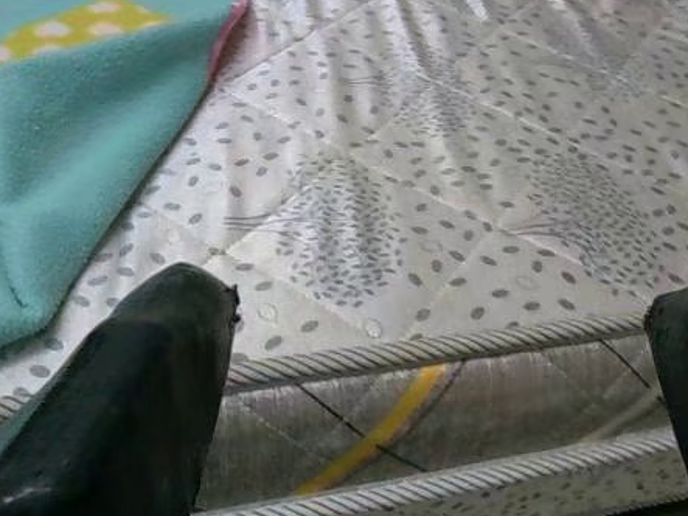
Check whether pixel (232, 67) lies at a greater depth than pixel (311, 350). Write 1 for yes and 0 for no. 1
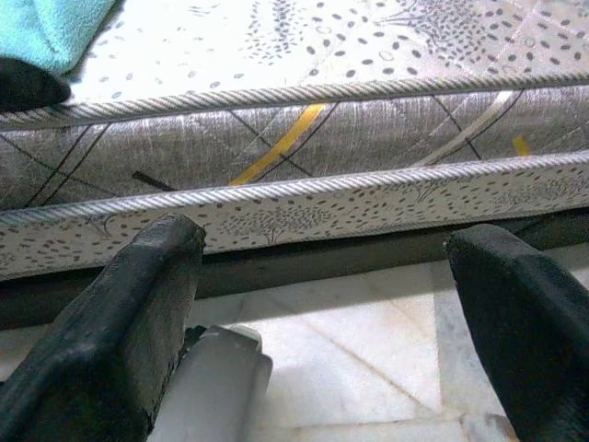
Check whether pixel (287, 229) lies at a greater depth than pixel (183, 139). Write 1 for yes and 0 for no. 1
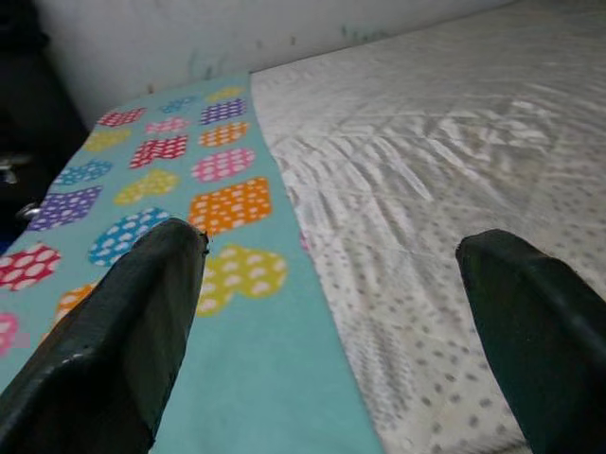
Check whether pixel (567, 230) lies at a greater depth than pixel (223, 207). Write 1 for yes and 0 for no. 0
